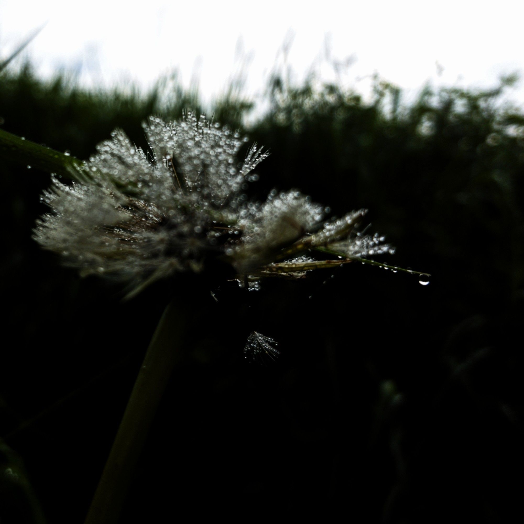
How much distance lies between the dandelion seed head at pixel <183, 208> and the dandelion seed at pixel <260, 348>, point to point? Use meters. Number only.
0.022
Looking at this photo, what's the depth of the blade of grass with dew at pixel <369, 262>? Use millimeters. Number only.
67
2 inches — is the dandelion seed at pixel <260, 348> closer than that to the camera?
no
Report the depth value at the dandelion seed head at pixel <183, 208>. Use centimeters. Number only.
6.6
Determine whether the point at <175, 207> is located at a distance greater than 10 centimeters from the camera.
no
